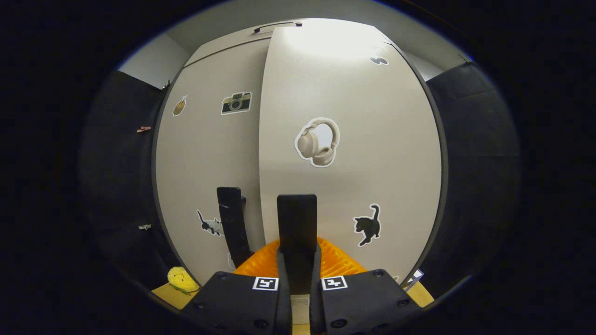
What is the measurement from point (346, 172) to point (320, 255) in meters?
0.09

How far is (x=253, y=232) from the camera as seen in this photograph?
0.17 metres

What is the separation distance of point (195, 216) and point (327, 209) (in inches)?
7.77

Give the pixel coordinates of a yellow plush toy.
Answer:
(181, 279)

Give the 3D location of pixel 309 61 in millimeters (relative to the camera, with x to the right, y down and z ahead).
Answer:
(14, -164, 145)

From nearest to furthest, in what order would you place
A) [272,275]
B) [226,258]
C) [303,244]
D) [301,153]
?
[272,275]
[303,244]
[301,153]
[226,258]

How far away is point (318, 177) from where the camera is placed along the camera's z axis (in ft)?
0.48

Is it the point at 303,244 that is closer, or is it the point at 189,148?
the point at 303,244

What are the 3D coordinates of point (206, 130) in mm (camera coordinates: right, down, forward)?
(-135, -68, 182)

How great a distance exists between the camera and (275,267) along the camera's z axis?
0.287 ft

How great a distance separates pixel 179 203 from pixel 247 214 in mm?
131

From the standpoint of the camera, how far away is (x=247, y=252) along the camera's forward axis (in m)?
0.14

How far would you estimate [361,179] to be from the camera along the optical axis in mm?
148

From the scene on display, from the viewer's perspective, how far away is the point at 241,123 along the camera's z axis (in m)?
0.18

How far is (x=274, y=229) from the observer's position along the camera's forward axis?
14.8 centimetres

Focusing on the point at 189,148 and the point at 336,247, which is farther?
the point at 189,148

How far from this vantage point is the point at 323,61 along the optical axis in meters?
0.14

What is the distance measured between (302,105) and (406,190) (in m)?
0.17
